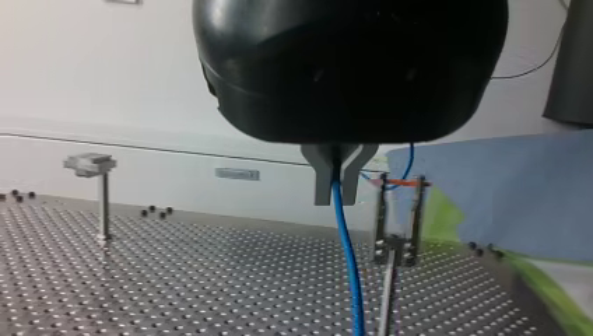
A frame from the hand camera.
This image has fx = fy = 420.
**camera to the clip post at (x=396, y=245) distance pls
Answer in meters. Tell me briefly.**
About 0.289 meters.

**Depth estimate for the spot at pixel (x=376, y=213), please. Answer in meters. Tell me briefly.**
The depth is 0.286 meters.

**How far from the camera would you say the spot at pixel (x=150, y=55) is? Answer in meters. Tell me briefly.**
Close to 1.353 meters.

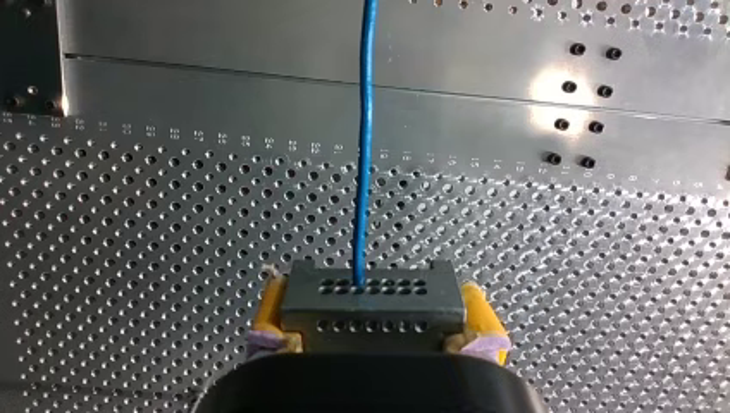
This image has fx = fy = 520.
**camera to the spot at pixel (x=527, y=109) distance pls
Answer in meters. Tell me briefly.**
About 0.438 meters.

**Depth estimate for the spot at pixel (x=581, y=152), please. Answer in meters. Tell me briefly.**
The depth is 0.449 meters.

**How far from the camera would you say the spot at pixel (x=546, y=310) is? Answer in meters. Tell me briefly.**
Close to 0.499 meters.

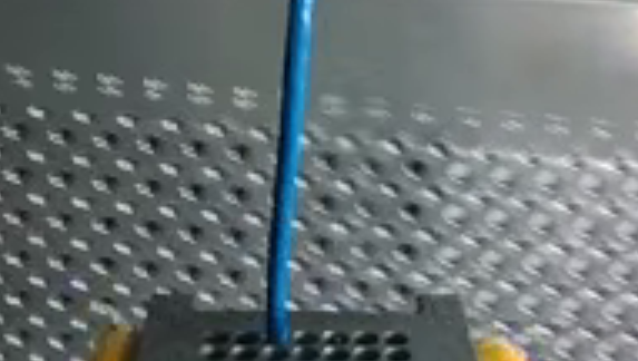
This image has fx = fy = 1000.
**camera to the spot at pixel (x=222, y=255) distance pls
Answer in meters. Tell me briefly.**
About 0.464 meters.

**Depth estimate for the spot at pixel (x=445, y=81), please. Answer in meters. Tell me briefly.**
The depth is 0.444 meters.

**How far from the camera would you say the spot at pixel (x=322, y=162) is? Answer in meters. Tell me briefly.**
Close to 0.454 meters.

